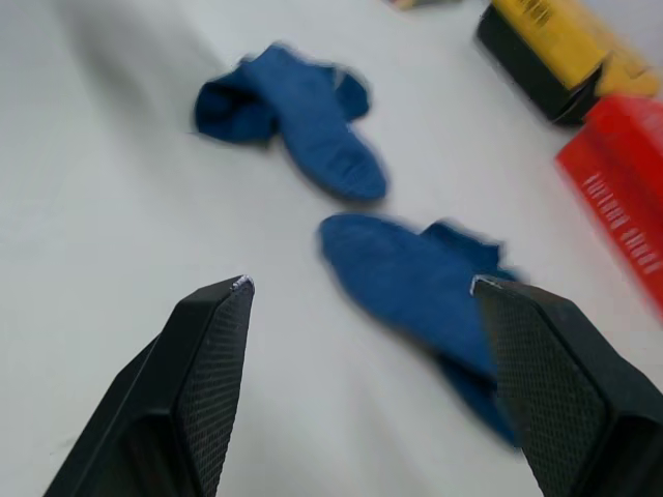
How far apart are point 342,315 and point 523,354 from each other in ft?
0.563

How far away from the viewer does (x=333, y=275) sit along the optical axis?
261 millimetres

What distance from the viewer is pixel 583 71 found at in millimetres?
442

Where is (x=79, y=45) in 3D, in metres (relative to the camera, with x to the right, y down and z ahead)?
(-0.188, -0.152, 0.300)

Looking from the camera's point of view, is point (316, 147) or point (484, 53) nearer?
point (316, 147)

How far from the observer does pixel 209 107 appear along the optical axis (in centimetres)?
28.8

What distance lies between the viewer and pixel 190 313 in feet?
0.241

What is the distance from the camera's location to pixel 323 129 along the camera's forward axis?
316mm

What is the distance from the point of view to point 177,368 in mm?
63

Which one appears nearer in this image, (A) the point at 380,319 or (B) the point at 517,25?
(A) the point at 380,319

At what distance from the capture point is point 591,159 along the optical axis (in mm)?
415

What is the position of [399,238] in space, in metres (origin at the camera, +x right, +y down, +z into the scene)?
(0.047, -0.006, 0.276)

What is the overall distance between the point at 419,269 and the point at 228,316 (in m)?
0.201

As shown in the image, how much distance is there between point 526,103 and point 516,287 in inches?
20.63

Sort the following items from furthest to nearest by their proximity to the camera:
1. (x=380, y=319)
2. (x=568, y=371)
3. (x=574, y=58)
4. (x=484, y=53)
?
(x=484, y=53) > (x=574, y=58) > (x=380, y=319) > (x=568, y=371)

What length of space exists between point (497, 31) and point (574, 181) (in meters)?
0.249

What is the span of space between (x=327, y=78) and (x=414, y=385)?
0.869 feet

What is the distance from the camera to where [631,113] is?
37.2cm

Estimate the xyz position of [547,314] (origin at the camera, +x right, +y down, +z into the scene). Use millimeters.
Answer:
(40, 12, 73)

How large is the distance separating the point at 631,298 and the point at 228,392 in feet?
1.377

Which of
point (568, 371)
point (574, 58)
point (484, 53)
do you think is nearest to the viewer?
point (568, 371)

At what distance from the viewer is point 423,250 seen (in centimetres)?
27.6

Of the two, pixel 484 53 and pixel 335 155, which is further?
pixel 484 53
